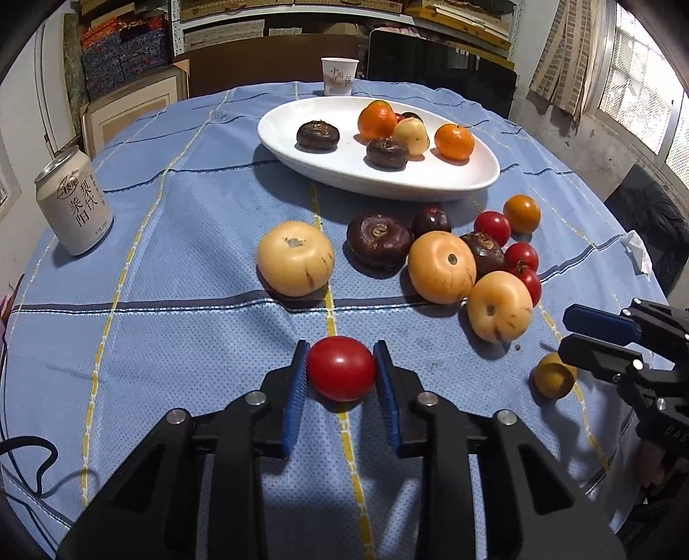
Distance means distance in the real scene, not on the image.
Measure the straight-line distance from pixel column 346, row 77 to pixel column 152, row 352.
About 520mm
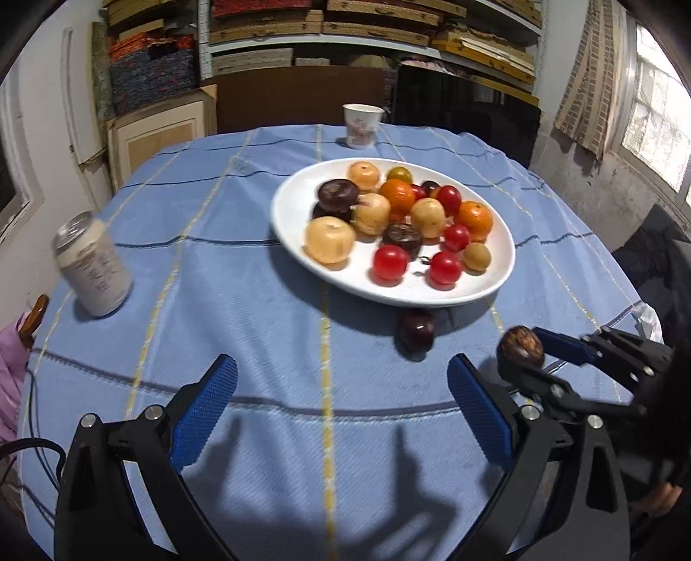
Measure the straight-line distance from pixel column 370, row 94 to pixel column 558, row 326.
About 1291mm
